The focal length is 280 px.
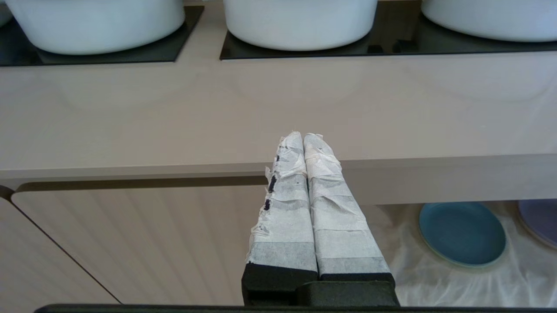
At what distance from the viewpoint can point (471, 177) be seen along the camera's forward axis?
14.32 inches

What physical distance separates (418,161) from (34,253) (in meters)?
0.597

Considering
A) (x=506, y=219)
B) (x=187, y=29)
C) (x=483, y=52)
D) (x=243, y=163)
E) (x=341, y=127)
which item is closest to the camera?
(x=243, y=163)

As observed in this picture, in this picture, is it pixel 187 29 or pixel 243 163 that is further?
pixel 187 29

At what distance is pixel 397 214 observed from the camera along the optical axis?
78.3 cm

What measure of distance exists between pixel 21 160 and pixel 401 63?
23.04 inches

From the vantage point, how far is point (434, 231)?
0.730 m

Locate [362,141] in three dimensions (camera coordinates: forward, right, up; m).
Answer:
(0.351, 0.104, 0.023)

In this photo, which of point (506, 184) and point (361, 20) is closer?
point (506, 184)

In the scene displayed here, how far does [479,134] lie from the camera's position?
0.356 m

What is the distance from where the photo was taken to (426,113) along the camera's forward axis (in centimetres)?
39.5

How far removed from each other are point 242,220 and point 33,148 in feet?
0.921

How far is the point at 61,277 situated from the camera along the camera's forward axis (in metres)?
0.518

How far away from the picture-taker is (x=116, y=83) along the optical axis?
47.2cm

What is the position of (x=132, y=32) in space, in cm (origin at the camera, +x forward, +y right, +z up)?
(53.0, -27.6, 23.9)

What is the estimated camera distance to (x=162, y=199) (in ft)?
1.198

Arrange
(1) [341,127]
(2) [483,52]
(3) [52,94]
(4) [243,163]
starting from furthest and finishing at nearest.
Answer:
(2) [483,52] → (3) [52,94] → (1) [341,127] → (4) [243,163]

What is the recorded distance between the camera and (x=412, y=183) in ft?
1.215

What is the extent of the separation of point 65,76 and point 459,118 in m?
0.638

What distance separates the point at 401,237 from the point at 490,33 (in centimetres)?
49.3

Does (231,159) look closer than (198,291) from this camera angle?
Yes

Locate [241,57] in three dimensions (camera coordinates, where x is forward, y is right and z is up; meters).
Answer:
(0.528, -0.069, 0.191)

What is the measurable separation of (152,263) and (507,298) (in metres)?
0.797
